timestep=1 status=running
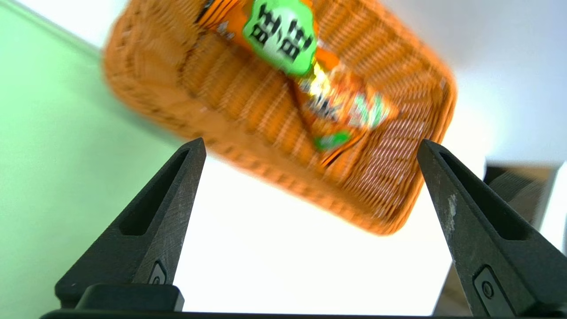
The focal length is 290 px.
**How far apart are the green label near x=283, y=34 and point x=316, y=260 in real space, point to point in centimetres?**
About 25.3 centimeters.

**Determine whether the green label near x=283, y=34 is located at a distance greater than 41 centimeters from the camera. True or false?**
False

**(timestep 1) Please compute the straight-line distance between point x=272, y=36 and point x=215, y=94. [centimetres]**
Straight line: 8.8 centimeters.

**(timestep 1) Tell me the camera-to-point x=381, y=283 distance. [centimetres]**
The depth is 38.2 centimeters.

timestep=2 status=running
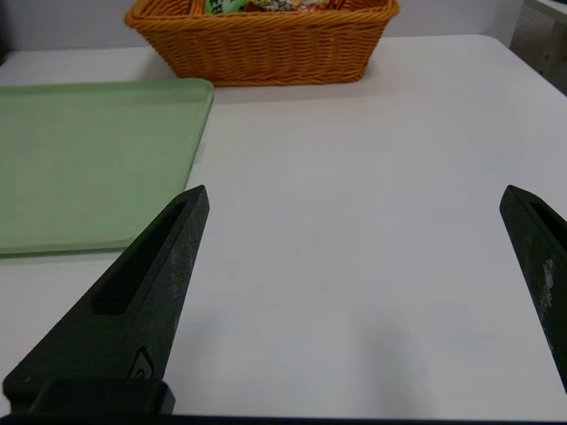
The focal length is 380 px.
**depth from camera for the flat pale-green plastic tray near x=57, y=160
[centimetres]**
I'd estimate 36.5 centimeters.

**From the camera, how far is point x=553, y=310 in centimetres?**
Close to 8.3 centimeters.

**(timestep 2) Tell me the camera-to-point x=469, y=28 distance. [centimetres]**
About 56.1 centimeters from the camera.

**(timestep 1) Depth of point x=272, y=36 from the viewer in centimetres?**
Somewhere near 24.4 centimeters.

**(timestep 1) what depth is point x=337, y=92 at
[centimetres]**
I'd estimate 31.5 centimeters.

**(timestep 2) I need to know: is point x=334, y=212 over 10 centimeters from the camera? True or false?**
True

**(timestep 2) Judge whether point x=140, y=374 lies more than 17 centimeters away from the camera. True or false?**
False

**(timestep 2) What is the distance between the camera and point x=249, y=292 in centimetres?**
Approximately 23.8 centimeters.

